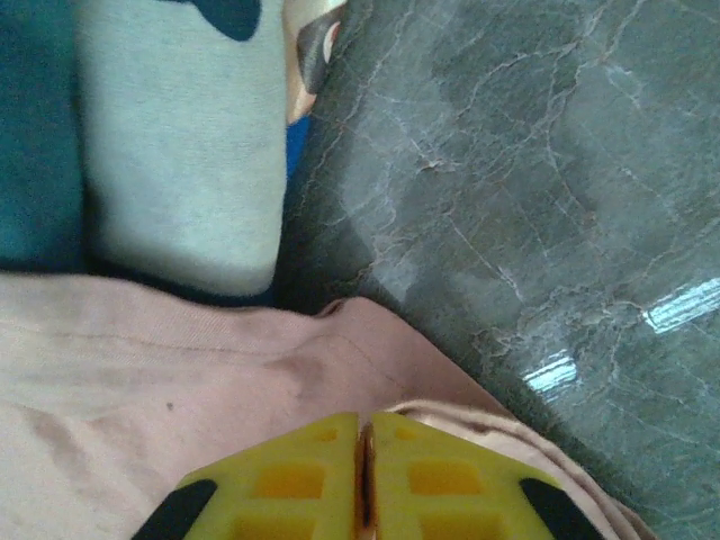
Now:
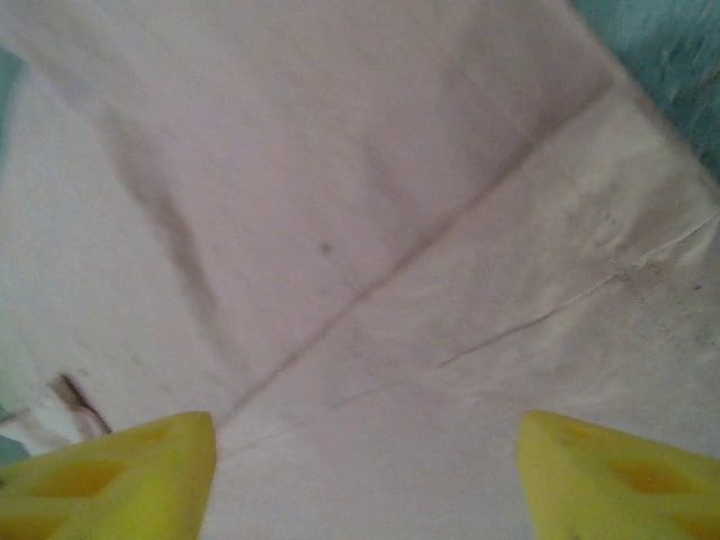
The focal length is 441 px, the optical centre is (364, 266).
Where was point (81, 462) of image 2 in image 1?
on the gripper
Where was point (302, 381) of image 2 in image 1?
out of view
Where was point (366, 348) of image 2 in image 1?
out of view
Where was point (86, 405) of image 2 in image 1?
out of view
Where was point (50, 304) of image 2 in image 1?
out of view
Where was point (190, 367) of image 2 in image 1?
out of view
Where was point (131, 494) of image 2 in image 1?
on the gripper
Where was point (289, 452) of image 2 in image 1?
out of view
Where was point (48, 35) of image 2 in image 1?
out of view
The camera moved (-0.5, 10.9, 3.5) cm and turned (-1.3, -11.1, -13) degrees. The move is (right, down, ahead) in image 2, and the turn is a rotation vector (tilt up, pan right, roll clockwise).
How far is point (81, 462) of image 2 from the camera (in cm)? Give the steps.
Same point in image 1: it moves with the camera, so can't triangulate
Depth ≈ 7.1 cm
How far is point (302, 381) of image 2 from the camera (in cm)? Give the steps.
Same point in image 1: out of view, so can't triangulate
Depth ≈ 20.6 cm
